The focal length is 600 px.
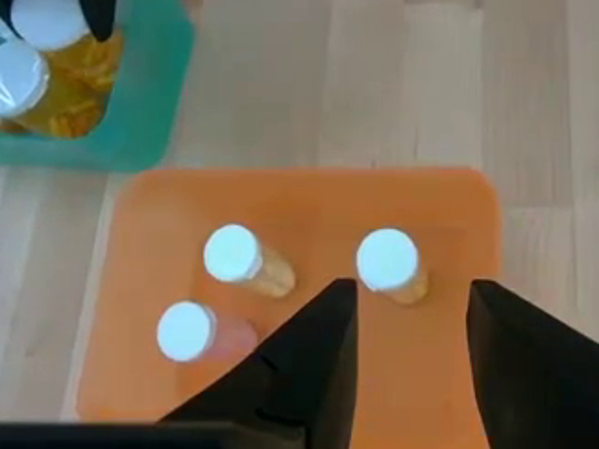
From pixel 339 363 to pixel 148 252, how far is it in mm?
263

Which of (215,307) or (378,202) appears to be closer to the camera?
(378,202)

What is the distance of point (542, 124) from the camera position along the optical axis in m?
0.317

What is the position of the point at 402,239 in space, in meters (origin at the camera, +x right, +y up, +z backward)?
(0.044, -0.006, -0.254)

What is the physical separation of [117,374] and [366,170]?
0.161 m

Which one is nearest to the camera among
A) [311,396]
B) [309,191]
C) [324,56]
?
[311,396]

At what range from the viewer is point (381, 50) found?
363 mm

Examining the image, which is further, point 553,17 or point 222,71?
point 222,71

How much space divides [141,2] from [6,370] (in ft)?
0.775

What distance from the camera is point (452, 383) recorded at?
0.970 feet

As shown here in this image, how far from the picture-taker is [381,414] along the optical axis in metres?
0.303

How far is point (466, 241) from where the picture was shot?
0.310 metres

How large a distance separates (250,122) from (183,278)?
0.104m

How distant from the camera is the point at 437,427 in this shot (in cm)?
29.2

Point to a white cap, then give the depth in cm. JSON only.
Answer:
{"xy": [47, 10], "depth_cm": 32.7}

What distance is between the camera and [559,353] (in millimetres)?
74

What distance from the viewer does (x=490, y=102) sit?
330 mm

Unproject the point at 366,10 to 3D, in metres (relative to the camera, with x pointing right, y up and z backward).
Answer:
(0.043, 0.136, -0.375)
